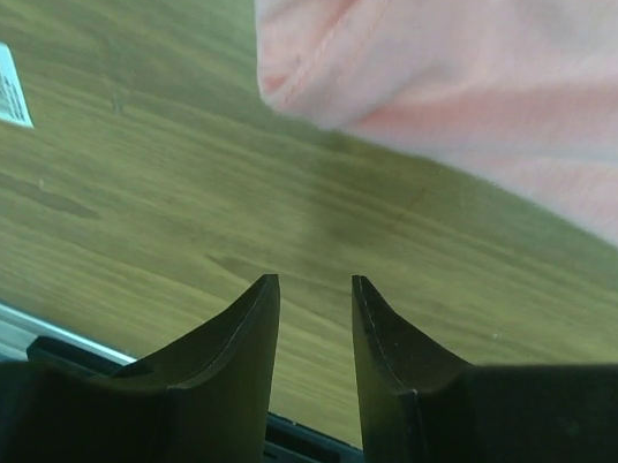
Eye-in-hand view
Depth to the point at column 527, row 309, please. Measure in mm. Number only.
159
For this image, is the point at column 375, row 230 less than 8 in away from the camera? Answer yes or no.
Yes.
